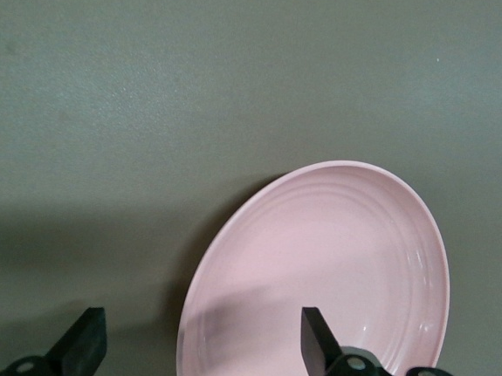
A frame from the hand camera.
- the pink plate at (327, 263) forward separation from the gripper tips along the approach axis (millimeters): 61
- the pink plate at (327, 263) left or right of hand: right
